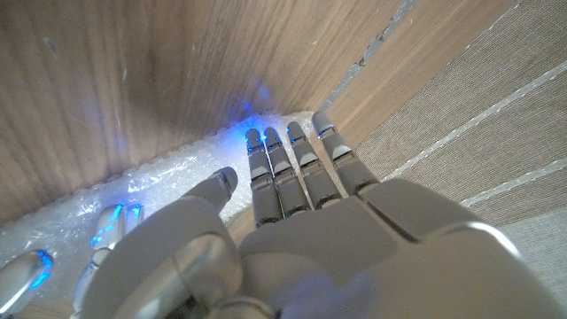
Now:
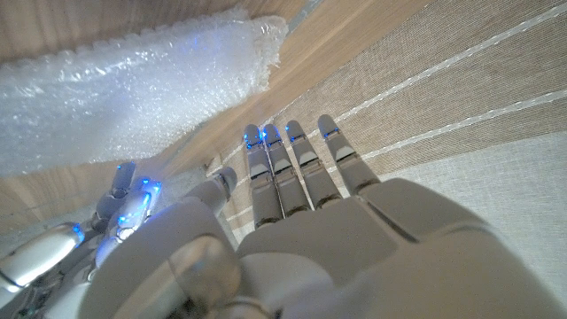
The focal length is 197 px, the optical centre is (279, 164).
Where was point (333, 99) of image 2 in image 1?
[371, 163]
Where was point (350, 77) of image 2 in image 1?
[384, 140]
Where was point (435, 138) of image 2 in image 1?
[515, 191]
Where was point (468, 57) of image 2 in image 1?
[521, 97]
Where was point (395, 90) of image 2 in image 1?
[441, 145]
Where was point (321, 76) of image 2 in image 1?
[353, 144]
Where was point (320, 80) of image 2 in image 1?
[352, 147]
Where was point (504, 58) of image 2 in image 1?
out of view
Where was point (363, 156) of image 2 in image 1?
hidden
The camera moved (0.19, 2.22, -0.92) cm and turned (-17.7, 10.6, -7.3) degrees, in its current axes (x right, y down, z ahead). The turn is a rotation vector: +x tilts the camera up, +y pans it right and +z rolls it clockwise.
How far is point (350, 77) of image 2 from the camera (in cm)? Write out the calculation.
Match in image 1: (384, 140)
Lens distortion: small, but non-square pixels can throw off triangulation
Depth ≈ 46.4 cm
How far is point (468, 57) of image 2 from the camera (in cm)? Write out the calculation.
Match in image 1: (521, 97)
Lens distortion: small, but non-square pixels can throw off triangulation
Depth ≈ 34.3 cm
